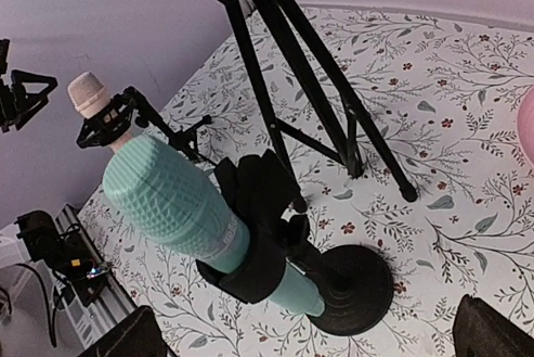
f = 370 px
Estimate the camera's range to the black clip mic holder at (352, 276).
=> 39.4 cm
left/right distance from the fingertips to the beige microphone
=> left 26.8 cm
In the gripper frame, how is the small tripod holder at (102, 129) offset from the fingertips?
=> left 25.8 cm; down 8.3 cm; forward 32.6 cm
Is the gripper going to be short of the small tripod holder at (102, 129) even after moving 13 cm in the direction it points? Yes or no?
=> yes
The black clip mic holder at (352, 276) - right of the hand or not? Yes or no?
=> yes
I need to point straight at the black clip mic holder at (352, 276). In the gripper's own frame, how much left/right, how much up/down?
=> right 5.3 cm; down 22.1 cm
